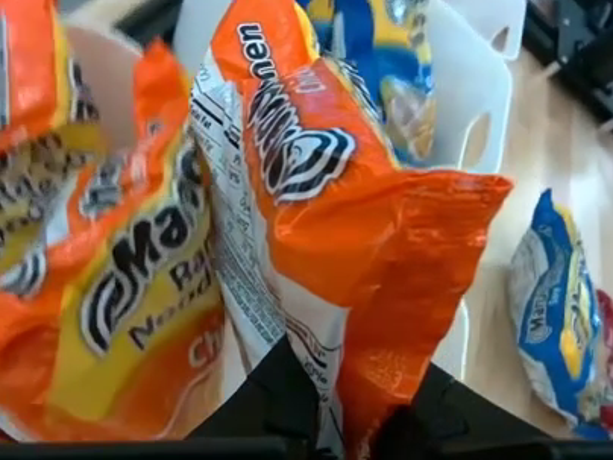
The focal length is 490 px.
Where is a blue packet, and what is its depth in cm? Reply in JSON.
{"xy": [553, 302], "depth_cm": 31.3}
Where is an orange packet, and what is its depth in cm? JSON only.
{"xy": [88, 340], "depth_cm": 10.4}
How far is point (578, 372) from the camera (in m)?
0.30
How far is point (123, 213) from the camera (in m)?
0.11
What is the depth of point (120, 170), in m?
0.13
